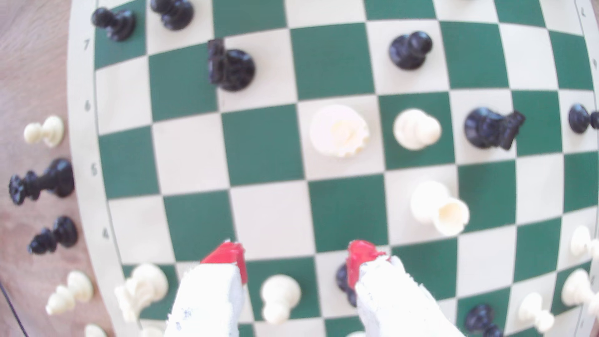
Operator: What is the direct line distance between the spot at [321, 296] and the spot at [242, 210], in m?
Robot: 0.059
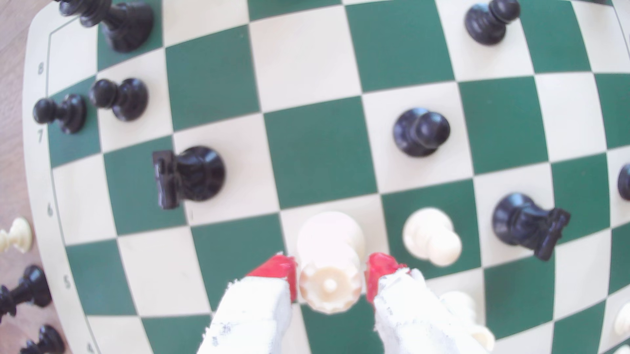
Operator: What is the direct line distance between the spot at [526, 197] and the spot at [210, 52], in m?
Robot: 0.136
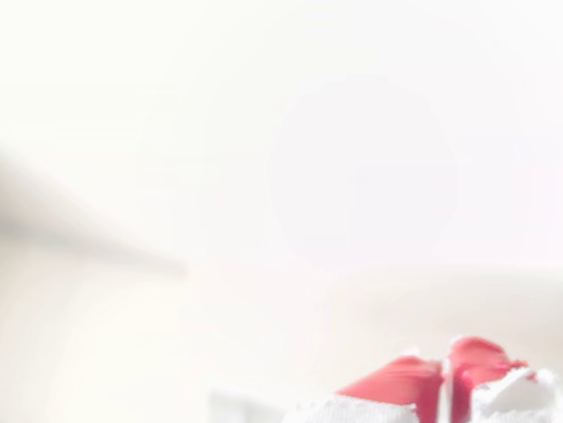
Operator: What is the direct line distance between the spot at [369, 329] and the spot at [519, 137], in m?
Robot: 0.267
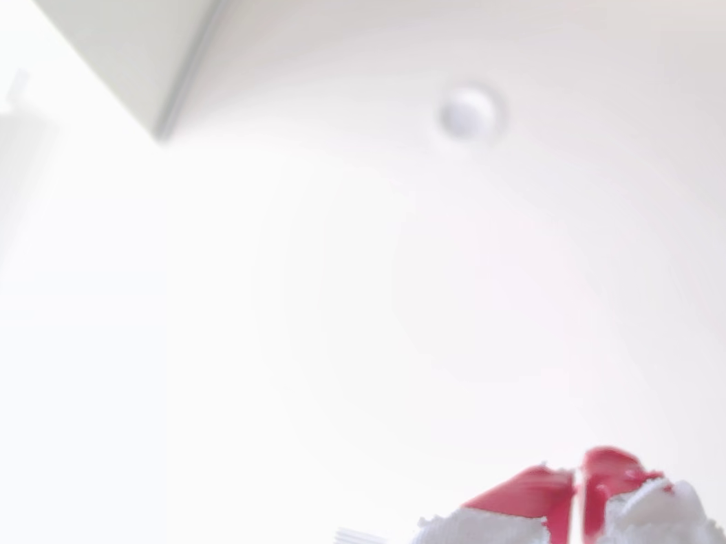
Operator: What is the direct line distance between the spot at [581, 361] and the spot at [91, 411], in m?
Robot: 0.389
